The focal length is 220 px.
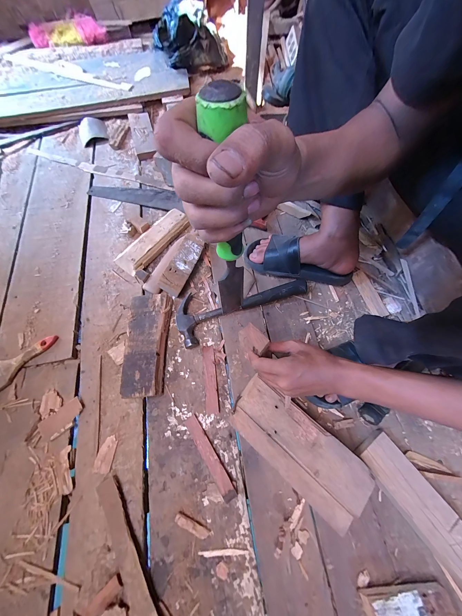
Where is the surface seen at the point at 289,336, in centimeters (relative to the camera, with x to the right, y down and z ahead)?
(13.3, 6.5, 50.6)

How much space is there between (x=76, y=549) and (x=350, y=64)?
89.7cm

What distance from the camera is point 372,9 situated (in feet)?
0.97

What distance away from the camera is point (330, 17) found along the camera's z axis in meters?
0.32

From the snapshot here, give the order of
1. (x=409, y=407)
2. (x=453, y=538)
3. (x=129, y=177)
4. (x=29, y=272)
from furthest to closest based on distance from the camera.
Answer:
(x=129, y=177), (x=29, y=272), (x=453, y=538), (x=409, y=407)

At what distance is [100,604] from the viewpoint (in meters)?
0.34

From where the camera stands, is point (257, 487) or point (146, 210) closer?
point (257, 487)

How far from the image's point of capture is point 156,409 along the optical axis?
17.82 inches

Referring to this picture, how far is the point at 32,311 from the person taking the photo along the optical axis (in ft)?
1.78

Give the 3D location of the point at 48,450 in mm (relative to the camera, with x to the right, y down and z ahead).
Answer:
(-354, 276, 428)

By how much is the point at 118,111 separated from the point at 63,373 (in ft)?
2.89

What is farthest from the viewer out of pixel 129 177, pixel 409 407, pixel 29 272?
pixel 129 177

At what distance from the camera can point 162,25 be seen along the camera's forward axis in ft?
2.43

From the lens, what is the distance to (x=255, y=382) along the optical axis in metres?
0.42

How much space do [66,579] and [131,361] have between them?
34.8 cm

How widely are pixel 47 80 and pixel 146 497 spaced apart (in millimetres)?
1324

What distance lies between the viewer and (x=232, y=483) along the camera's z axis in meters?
0.40

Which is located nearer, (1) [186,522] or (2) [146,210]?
(1) [186,522]

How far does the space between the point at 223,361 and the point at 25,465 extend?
0.42m

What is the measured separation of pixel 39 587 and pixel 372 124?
2.712ft

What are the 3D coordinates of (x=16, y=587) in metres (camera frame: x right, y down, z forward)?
(-0.344, 0.449, 0.355)

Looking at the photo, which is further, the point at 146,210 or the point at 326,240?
the point at 146,210

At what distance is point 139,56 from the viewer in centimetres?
83.0
